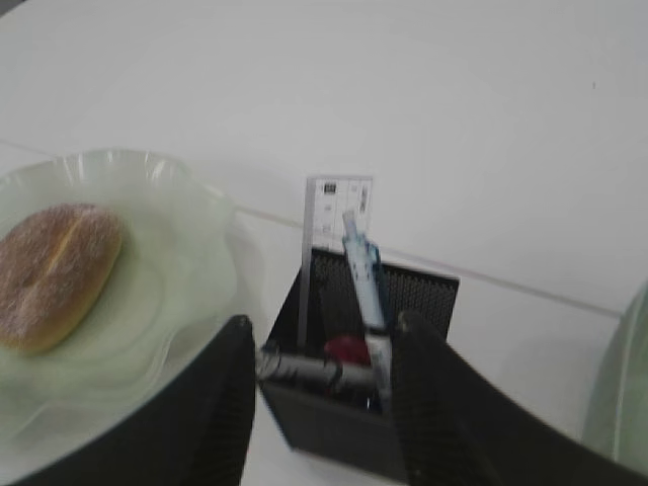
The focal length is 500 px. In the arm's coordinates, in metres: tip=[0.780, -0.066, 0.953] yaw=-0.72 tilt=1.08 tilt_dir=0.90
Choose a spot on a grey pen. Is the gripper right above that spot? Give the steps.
Grey pen: pixel (315, 372)
Going straight down, the gripper lands at: (345, 481)
Offset right in the image ~ -0.008 m
Offset up in the image ~ 0.024 m
Image right, in the arm's axes = (cos(yaw), sin(yaw)) = (cos(-0.72), sin(-0.72)) = (0.752, -0.659)
Image up, in the arm's axes = (-sin(yaw), cos(yaw)) = (0.659, 0.752)
Move = offset right * image right + offset up * image up = -0.008 * (0.752, -0.659) + 0.024 * (0.659, 0.752) = (0.010, 0.023) m
Target = tip + move = (0.780, -0.066) + (0.010, 0.023) = (0.790, -0.043) m
Length of the move = sqrt(0.010**2 + 0.023**2) = 0.025 m
Lined up (within 0.02 m)? 0.025 >= 0.02, so no
